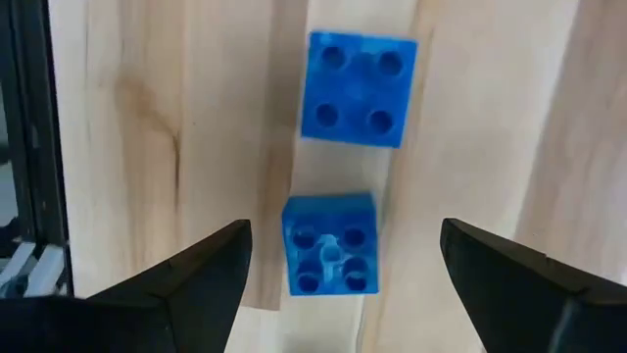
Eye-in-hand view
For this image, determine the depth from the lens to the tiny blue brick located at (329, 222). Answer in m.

About 0.104 metres.

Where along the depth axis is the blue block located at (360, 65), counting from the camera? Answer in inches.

About 3.5 inches.

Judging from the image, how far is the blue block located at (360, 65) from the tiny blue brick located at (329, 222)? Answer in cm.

About 4.9 centimetres.

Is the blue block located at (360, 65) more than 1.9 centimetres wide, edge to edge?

Yes.

